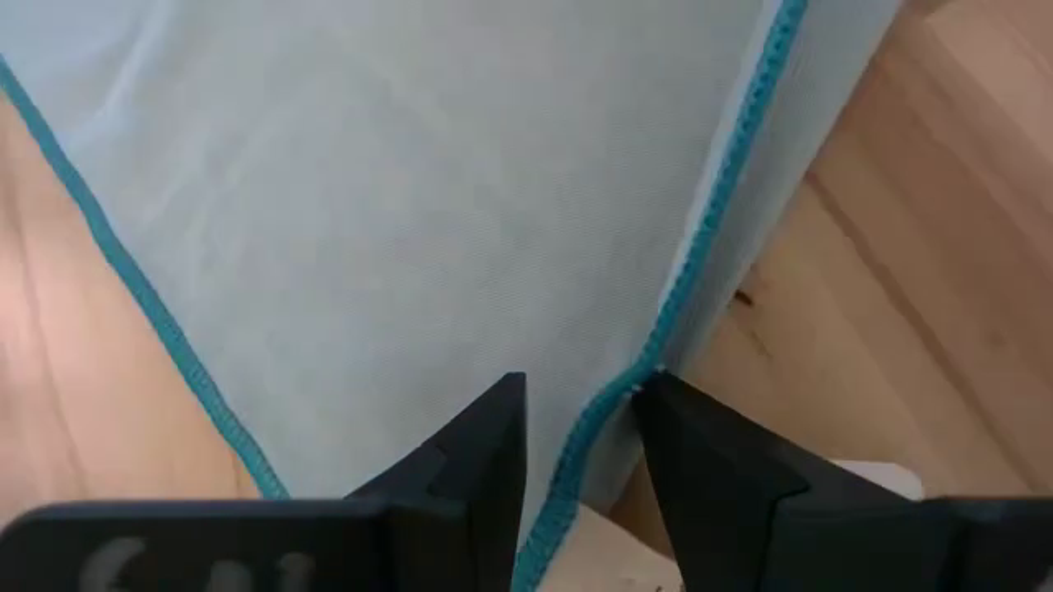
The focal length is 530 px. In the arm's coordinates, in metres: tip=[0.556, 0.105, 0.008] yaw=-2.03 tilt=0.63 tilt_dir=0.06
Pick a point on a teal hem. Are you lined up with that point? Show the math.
Teal hem: at (658, 329)
Spot straight below the gripper: (585, 394)
Error right in the picture: about 0.016 m
Error up in the picture: about 0.013 m
Picture right, in the arm's axes = (cos(yaw), sin(yaw)) = (cos(-2.03), sin(-2.03)) = (-0.443, -0.896)
Picture up, in the arm's axes = (-sin(yaw), cos(yaw)) = (0.896, -0.443)
Move = error right * picture right + error up * picture up = 0.016 * (-0.443, -0.896) + 0.013 * (0.896, -0.443) = (0.005, -0.020) m
New position = tip + move = (0.556, 0.105) + (0.005, -0.020) = (0.561, 0.085) m
Length of the move = sqrt(0.005^2 + (-0.020)^2) = 0.021 m
Lined up (within 0.02 m)? 0.021 >= 0.02, so no
